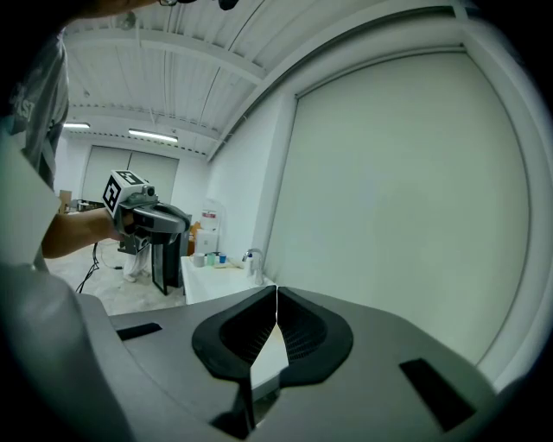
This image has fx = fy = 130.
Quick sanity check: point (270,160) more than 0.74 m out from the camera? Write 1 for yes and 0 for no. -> 1
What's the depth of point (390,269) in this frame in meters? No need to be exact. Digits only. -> 0.45
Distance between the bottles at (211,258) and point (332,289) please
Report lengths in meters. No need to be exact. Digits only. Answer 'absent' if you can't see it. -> 0.87
